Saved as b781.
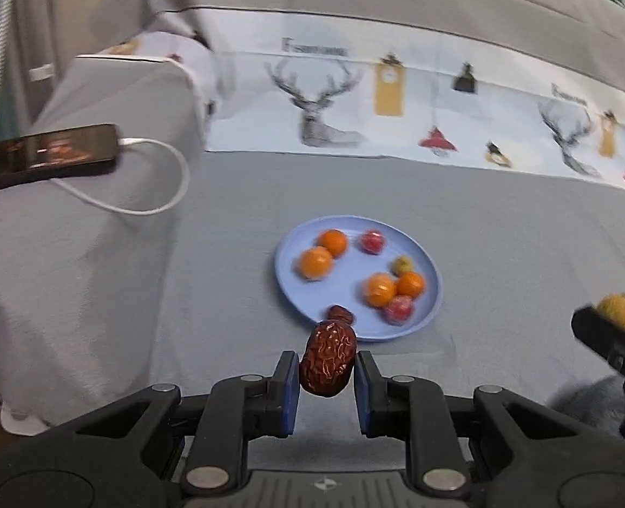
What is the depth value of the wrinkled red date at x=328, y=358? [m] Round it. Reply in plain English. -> The distance between the camera and the wrinkled red date at x=328, y=358 comes out to 0.13 m.
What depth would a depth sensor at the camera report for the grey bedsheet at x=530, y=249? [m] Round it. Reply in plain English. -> The distance from the camera to the grey bedsheet at x=530, y=249 is 0.57 m.
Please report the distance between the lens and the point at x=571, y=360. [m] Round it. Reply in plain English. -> The z-distance from the camera to the point at x=571, y=360 is 0.42 m.
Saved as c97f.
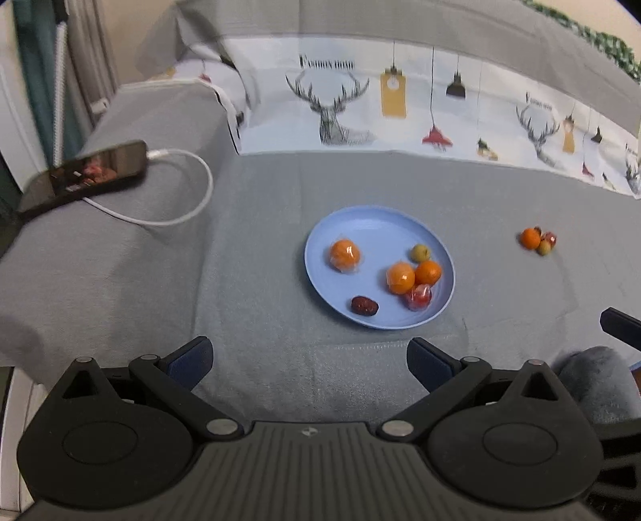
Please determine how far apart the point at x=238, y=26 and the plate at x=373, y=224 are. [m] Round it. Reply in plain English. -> The point at x=238, y=26 and the plate at x=373, y=224 sit about 0.52 m from each other.
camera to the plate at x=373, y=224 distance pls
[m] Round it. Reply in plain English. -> The plate at x=373, y=224 sits 0.43 m from the camera.
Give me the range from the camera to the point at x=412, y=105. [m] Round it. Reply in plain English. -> By my estimate, the point at x=412, y=105 is 0.61 m from the camera.
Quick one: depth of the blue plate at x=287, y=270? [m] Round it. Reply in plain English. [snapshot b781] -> Looking through the camera, the blue plate at x=287, y=270 is about 0.47 m away.
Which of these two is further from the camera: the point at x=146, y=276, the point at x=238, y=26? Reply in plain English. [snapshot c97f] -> Between the point at x=146, y=276 and the point at x=238, y=26, the greater distance from the camera belongs to the point at x=238, y=26.
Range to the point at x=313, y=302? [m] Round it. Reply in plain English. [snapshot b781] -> Along the camera's viewing axis, the point at x=313, y=302 is 0.45 m out.
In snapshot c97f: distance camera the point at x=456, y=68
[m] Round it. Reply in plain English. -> From where the picture was taken, the point at x=456, y=68 is about 0.56 m away.
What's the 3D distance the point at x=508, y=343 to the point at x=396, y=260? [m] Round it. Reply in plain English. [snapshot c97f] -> The estimated distance from the point at x=396, y=260 to the point at x=508, y=343 is 0.19 m.
